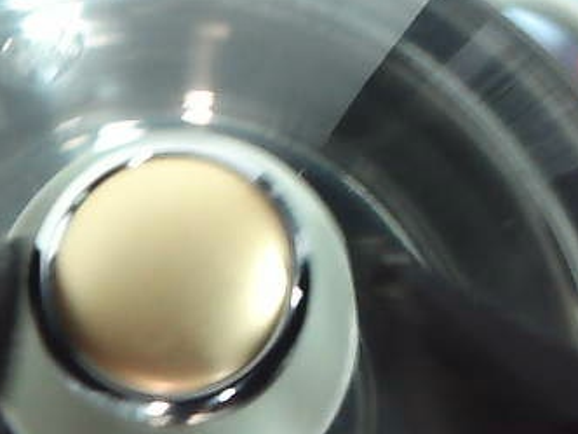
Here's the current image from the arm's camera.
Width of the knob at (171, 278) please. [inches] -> Approx. 1.5 inches
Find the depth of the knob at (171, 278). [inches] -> Approx. 4.9 inches
